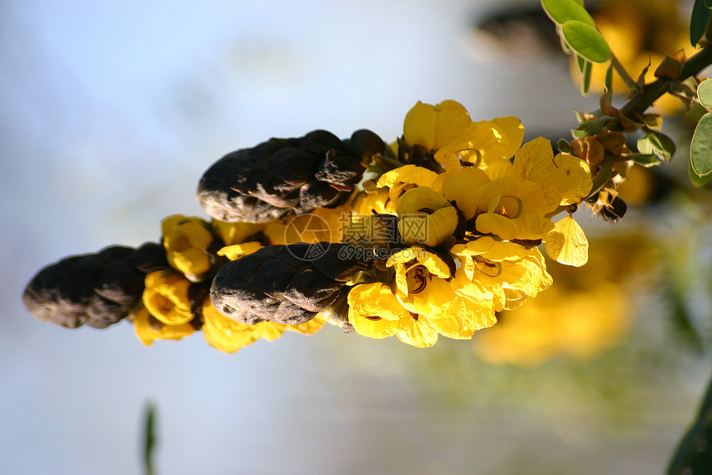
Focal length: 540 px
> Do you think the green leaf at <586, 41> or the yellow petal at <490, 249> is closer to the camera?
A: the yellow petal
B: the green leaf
A
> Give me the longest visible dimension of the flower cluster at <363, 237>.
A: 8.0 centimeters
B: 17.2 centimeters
B
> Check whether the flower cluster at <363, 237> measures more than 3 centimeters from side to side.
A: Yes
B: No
A
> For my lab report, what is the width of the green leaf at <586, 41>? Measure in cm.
1.0 centimeters.
